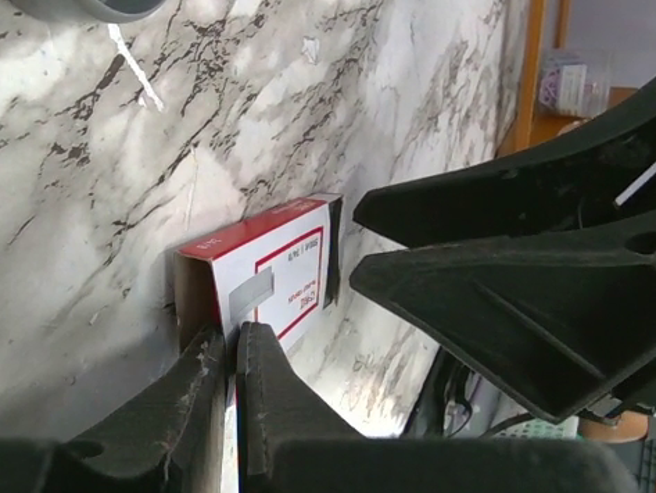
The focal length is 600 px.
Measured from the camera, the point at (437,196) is 21.8 cm away.
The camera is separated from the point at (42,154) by 9.9 cm.
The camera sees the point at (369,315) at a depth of 28.6 cm.
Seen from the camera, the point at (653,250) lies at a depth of 16.7 cm.
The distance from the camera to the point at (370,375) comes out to 30.5 cm.
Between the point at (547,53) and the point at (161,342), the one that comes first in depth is the point at (161,342).
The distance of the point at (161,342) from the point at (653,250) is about 13.0 cm.
